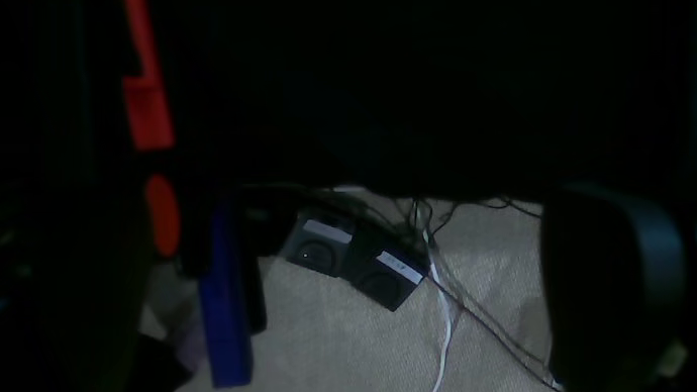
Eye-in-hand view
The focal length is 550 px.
[request] How far away from the viewer does the spot at (144, 110) sit? Reply in plain English.
[reply] The depth is 6.4 in.
[request] How far back is the spot at (132, 3) relative to the spot at (84, 151), as seen by the camera? Reply in plain English.
[reply] Depth difference is 1.0 in.
[request] Out of the spot at (222, 370) and the spot at (695, 53), which is closer in? Reply in plain English.
[reply] The spot at (695, 53), by the look of it.
